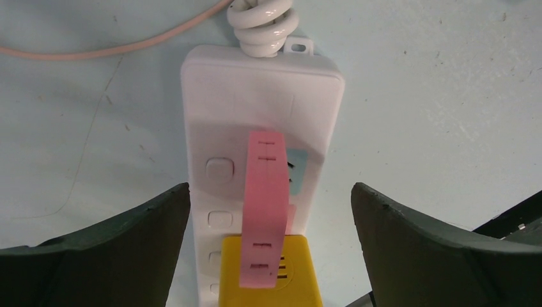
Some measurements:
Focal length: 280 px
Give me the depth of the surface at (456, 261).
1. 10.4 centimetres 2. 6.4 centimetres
2. 6.4 centimetres
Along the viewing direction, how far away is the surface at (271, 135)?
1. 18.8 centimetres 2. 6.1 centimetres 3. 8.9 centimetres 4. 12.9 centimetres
4. 12.9 centimetres
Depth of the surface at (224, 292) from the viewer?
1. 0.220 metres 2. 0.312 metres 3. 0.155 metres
3. 0.155 metres
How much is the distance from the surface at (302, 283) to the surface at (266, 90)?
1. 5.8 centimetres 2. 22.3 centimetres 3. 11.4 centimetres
3. 11.4 centimetres
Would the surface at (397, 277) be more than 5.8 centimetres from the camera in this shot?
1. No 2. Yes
2. Yes
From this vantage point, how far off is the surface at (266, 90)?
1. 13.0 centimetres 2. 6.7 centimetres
1. 13.0 centimetres
